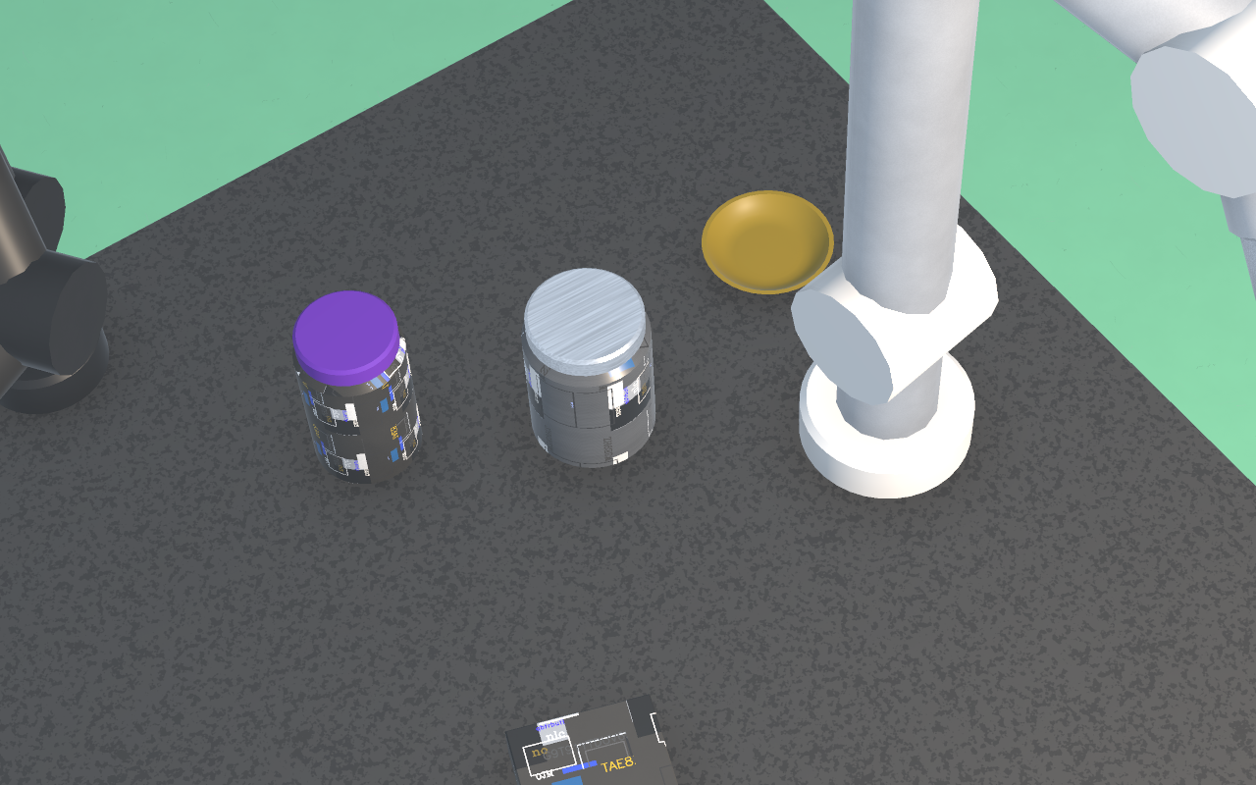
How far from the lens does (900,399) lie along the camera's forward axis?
4.926ft

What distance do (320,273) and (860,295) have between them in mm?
407

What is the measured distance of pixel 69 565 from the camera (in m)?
1.548

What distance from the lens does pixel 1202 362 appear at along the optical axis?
2.394 m

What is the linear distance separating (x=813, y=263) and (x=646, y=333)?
0.180 metres

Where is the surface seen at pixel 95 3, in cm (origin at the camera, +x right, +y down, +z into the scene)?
(-56.4, -41.2, 271.5)

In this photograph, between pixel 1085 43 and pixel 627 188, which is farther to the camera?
pixel 1085 43

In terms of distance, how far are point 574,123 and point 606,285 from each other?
252mm

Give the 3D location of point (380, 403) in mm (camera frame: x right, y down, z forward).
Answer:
(-145, 7, 1505)

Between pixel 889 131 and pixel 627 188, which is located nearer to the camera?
pixel 889 131

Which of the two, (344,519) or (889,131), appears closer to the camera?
(889,131)

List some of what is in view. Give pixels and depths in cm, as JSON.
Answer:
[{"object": "bowl", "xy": [767, 242], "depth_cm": 166.3}]

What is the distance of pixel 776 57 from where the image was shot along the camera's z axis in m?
1.760

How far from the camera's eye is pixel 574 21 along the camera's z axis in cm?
178.7

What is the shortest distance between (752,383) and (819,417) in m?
0.073

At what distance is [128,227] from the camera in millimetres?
2538

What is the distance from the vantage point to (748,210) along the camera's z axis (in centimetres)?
167.3

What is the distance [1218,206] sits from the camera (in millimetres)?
2500
